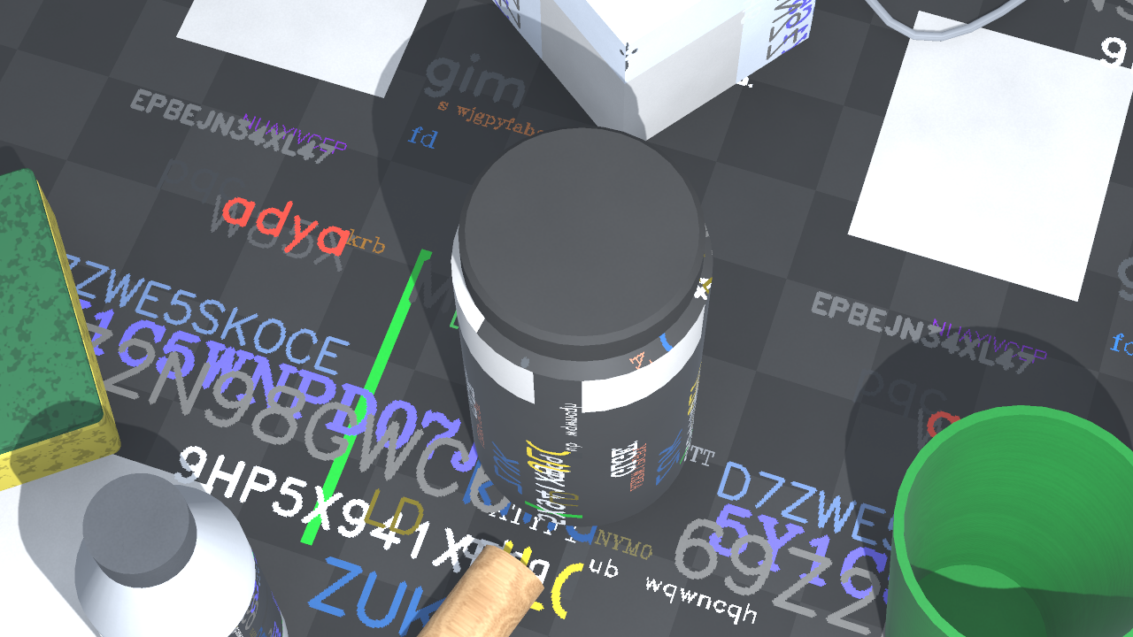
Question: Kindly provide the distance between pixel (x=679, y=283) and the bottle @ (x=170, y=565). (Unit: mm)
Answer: 164 millimetres.

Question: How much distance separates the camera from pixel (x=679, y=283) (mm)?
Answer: 577 millimetres.

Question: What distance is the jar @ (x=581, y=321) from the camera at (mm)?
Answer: 573 millimetres.

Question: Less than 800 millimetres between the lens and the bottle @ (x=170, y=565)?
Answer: Yes.

